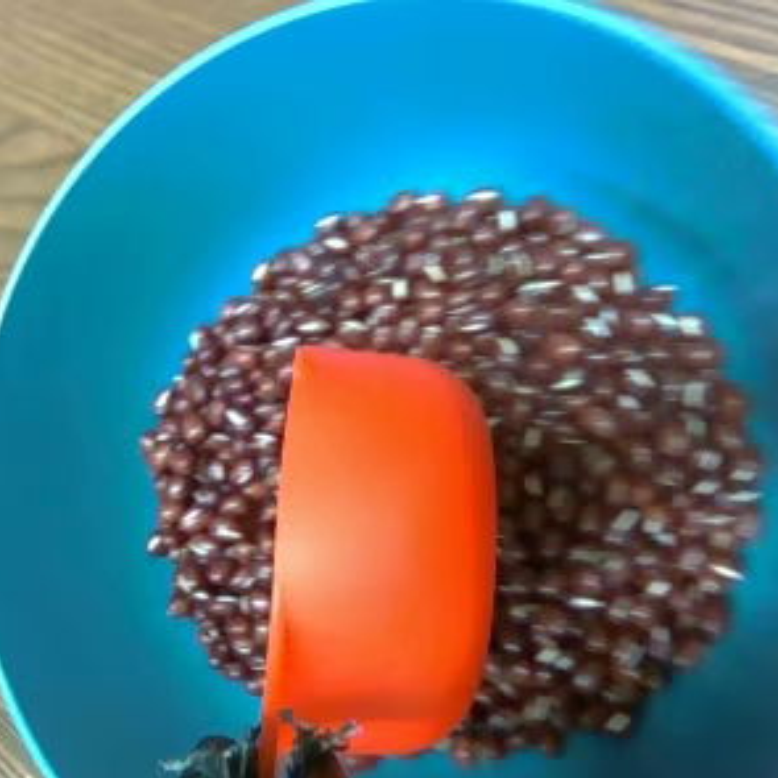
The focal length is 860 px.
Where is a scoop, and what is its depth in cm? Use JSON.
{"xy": [389, 489], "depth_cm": 11.4}
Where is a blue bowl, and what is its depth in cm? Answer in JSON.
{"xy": [359, 101], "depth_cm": 16.7}
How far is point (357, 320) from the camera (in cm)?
19.1
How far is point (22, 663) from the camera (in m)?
0.18
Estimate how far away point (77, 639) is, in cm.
18.9
